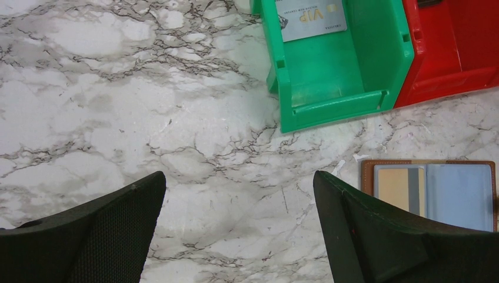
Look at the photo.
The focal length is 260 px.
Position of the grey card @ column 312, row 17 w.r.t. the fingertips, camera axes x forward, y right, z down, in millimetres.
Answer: (138, 76, -162)
